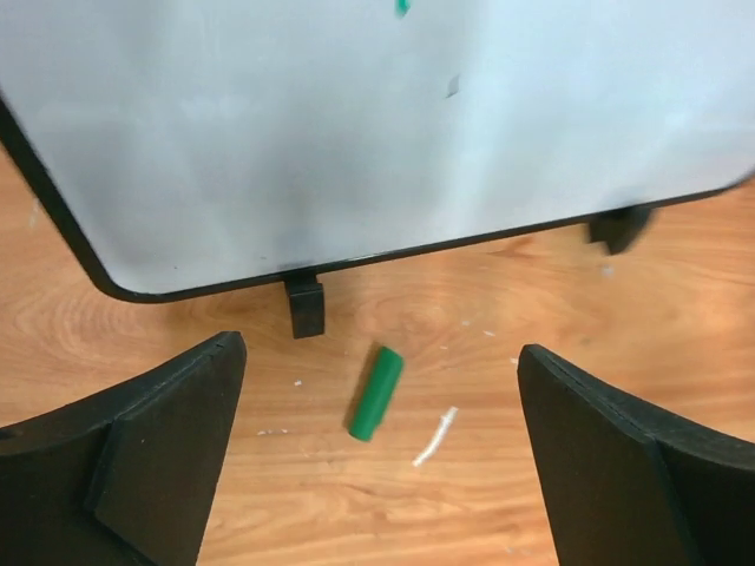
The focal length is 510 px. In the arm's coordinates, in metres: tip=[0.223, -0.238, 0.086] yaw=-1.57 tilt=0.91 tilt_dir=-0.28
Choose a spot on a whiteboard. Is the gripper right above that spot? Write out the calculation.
Whiteboard: pixel (270, 136)
Spot straight below the gripper: (326, 328)
Gap right in the image ≈ -0.032 m
Gap up in the image ≈ 0.058 m
Image right, in the arm's axes = (cos(yaw), sin(yaw)) = (cos(-1.57), sin(-1.57)) = (0.001, -1.000)
Image up, in the arm's axes = (-sin(yaw), cos(yaw)) = (1.000, 0.001)
Move = gap right × image right + gap up × image up = -0.032 × (0.001, -1.000) + 0.058 × (1.000, 0.001) = (0.058, 0.032) m
Target = tip + move = (0.223, -0.238) + (0.058, 0.032) = (0.281, -0.206) m
Length of the move = √(0.058² + 0.032²) = 0.066 m
Lined up (within 0.02 m)? 0.066 ≥ 0.02, so no
